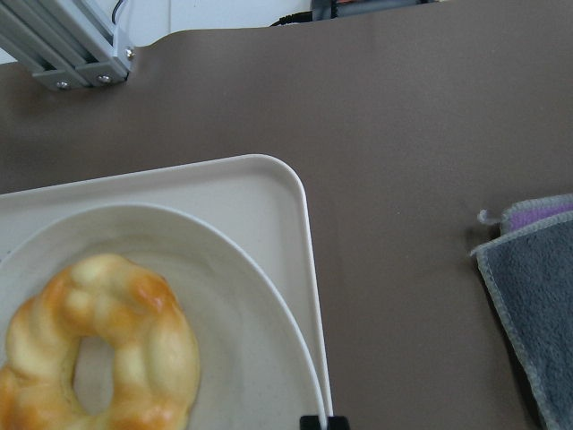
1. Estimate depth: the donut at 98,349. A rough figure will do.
around 21 centimeters
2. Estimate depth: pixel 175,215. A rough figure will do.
around 20 centimeters
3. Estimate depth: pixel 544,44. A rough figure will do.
around 28 centimeters
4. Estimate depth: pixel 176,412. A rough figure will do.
around 19 centimeters
